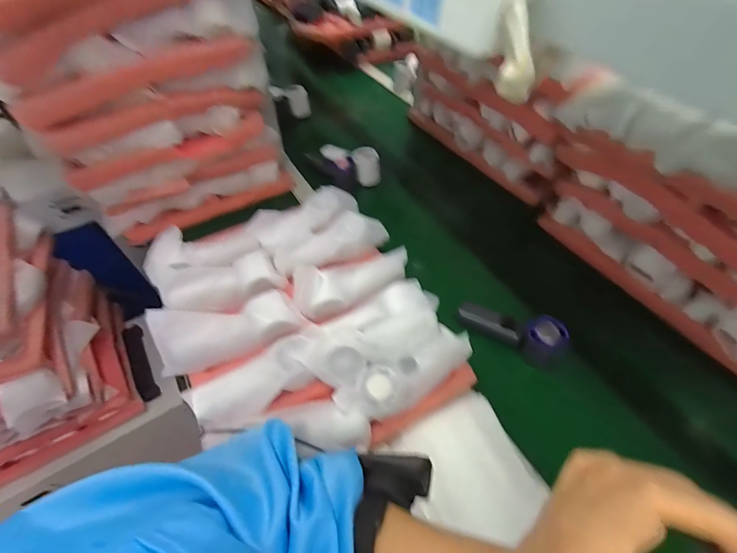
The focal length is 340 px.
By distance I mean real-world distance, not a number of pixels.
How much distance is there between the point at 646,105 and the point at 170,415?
106.0cm

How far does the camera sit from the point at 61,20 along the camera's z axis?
1.380ft

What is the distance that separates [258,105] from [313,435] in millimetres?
595

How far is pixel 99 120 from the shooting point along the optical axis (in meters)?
0.51

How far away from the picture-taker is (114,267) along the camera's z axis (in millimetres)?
853

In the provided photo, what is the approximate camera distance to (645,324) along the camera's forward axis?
57.0 centimetres

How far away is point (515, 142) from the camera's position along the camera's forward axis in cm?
70.6

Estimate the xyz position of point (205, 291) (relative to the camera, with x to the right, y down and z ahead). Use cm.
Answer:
(-24.4, 2.3, 50.8)

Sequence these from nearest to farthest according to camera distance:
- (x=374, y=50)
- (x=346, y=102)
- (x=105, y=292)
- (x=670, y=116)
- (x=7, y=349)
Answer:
(x=670, y=116), (x=7, y=349), (x=105, y=292), (x=374, y=50), (x=346, y=102)

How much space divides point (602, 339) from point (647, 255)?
0.519 ft

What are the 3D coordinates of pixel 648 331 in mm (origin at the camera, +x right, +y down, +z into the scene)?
(473, 92, 573)

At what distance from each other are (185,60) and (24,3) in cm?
18.0

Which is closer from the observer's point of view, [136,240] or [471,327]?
[471,327]

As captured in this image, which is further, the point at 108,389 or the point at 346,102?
the point at 346,102

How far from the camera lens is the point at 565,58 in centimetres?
53.3

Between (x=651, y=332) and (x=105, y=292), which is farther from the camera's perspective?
(x=105, y=292)

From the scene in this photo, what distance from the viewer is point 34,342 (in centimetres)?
54.2

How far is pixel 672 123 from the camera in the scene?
43.9 centimetres

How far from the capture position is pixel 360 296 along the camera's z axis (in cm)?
49.4

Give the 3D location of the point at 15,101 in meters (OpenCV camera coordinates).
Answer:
(-0.487, -0.241, 0.466)

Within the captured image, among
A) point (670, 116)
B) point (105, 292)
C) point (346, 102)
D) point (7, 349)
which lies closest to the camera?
point (670, 116)

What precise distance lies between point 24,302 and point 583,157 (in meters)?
0.96

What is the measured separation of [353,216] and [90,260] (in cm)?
67.4
